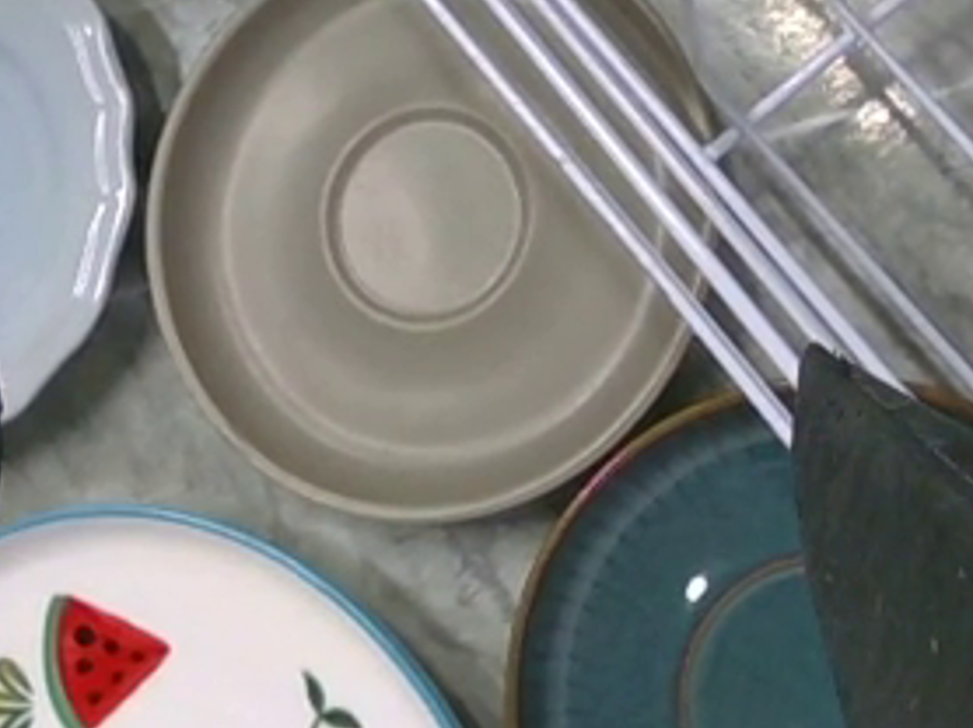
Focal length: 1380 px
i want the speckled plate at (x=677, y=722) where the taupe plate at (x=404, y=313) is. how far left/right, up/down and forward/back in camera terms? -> Left 0.059 m, up 0.085 m, forward 0.038 m.
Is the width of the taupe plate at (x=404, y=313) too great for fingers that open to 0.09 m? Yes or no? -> Yes.
